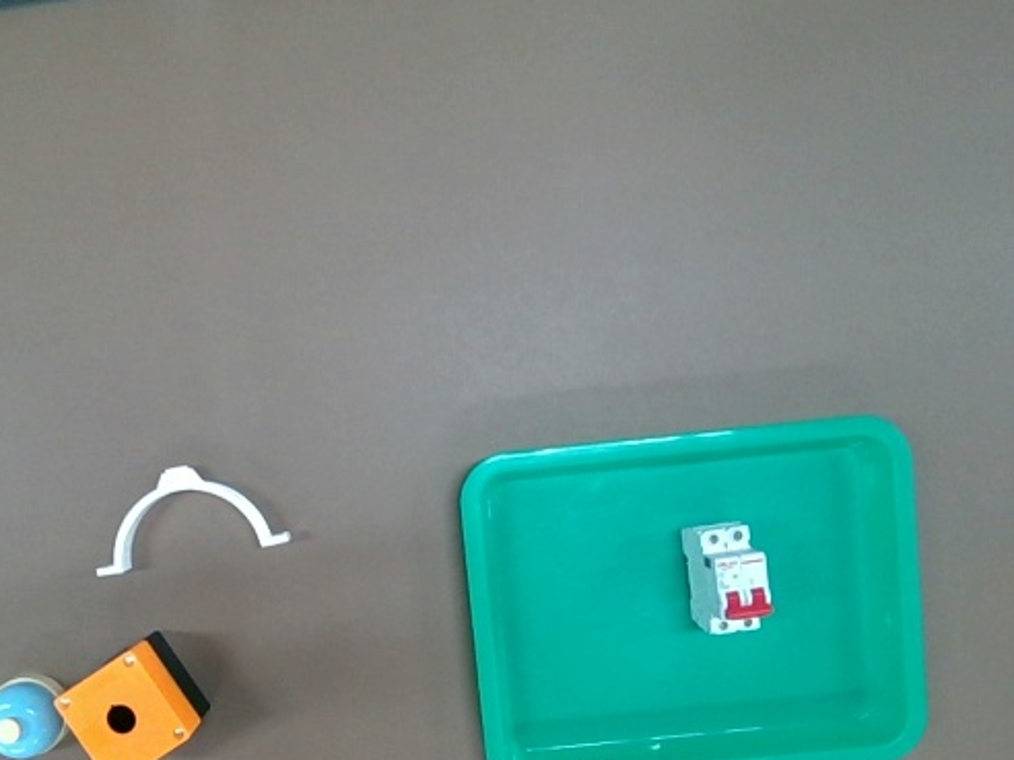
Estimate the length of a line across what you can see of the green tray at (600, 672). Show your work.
Real span ≈ 32.8 cm
Opposite edges: (474, 628), (917, 584)
Apparent span = sqrt((917 - 474)^2 + (628 - 584)^2) = 445 px
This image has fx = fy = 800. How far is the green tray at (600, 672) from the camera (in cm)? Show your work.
Distance = focal length * real span / apparent span = 800 * 32.8 / 445 = 59.0 cm
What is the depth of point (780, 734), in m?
0.617
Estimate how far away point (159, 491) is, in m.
0.616
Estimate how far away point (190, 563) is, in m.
0.634
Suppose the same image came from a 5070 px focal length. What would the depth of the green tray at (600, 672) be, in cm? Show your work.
Distance = focal length * real span / apparent span = 5070 * 32.8 / 445 = 373.7 cm
